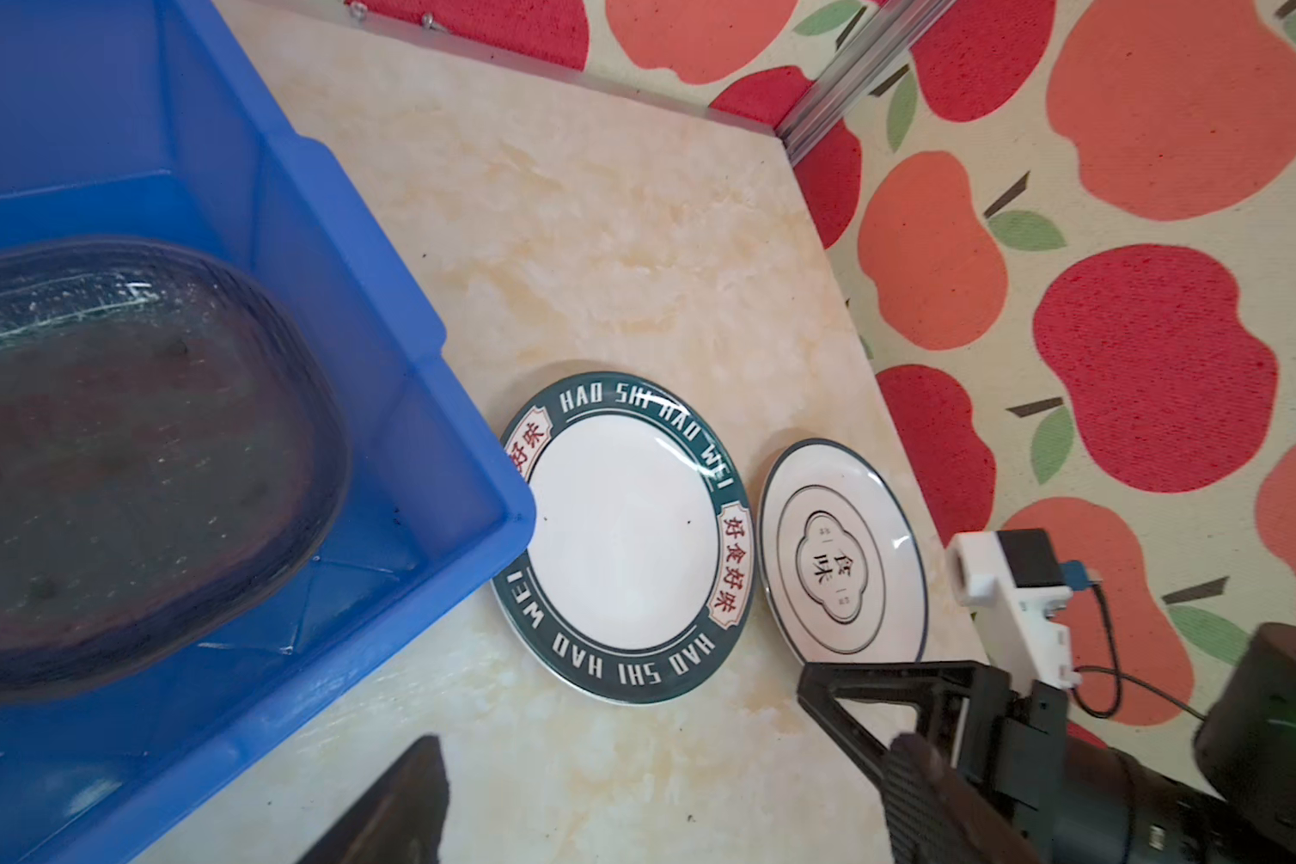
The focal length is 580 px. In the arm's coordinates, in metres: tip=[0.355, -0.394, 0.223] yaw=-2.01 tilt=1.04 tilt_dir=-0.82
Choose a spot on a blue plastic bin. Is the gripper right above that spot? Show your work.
Blue plastic bin: at (65, 103)
Spot straight below the gripper: (404, 751)
Offset right in the image ~ -0.170 m
Offset up in the image ~ 0.209 m
Image right, in the arm's axes = (cos(yaw), sin(yaw)) = (cos(-2.01), sin(-2.01)) = (-0.425, -0.905)
Image up, in the arm's axes = (-sin(yaw), cos(yaw)) = (0.905, -0.425)
Move = offset right * image right + offset up * image up = -0.170 * (-0.425, -0.905) + 0.209 * (0.905, -0.425) = (0.261, 0.065) m
Target = tip + move = (0.355, -0.394) + (0.261, 0.065) = (0.616, -0.329) m
Length of the move = sqrt(0.261**2 + 0.065**2) = 0.269 m
Lined up (within 0.02 m)? 0.269 >= 0.02, so no
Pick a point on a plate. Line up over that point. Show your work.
Plate: at (626, 586)
Spot straight below the gripper: (404, 751)
Offset right in the image ~ 0.108 m
Offset up in the image ~ 0.079 m
Image right, in the arm's axes = (cos(yaw), sin(yaw)) = (cos(-2.01), sin(-2.01)) = (-0.425, -0.905)
Image up, in the arm's axes = (-sin(yaw), cos(yaw)) = (0.905, -0.425)
Move = offset right * image right + offset up * image up = 0.108 * (-0.425, -0.905) + 0.079 * (0.905, -0.425) = (0.026, -0.131) m
Target = tip + move = (0.355, -0.394) + (0.026, -0.131) = (0.381, -0.525) m
Length of the move = sqrt(0.026**2 + (-0.131)**2) = 0.134 m
Lined up before the move (within 0.02 m)? 0.134 >= 0.02, so no
